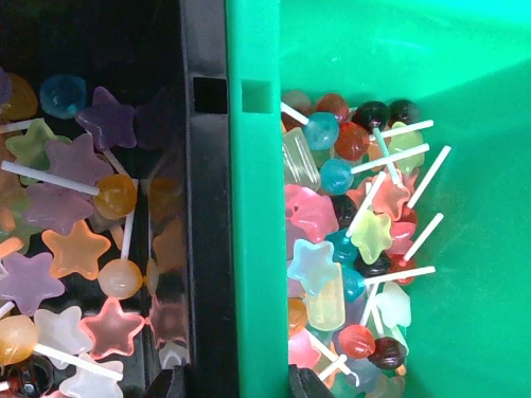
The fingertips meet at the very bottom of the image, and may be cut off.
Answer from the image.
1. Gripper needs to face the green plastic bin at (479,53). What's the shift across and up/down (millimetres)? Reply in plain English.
Approximately 81 mm right and 71 mm up.
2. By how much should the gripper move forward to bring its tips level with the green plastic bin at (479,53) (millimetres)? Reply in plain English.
79 mm in the pointing direction.
